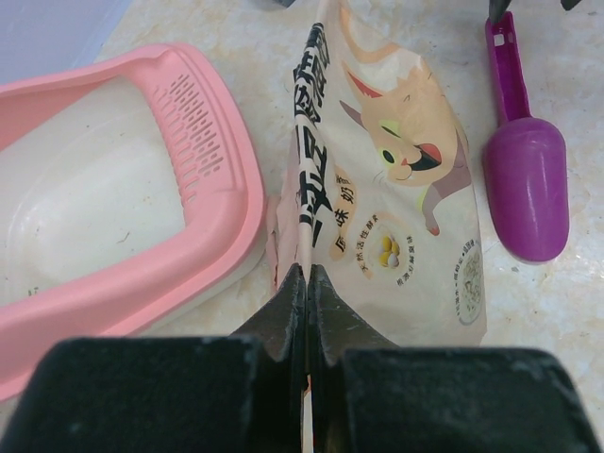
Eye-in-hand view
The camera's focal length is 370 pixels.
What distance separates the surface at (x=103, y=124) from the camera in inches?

around 17.0 in

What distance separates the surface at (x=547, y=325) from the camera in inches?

around 10.7 in

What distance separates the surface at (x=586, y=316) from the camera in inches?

around 10.5 in

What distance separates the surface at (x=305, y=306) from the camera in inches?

around 4.0 in

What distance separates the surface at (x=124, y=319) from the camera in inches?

around 11.2 in

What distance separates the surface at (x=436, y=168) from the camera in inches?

around 8.9 in

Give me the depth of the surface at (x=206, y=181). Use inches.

around 11.6 in

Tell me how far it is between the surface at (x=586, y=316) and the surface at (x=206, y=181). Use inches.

around 12.0 in

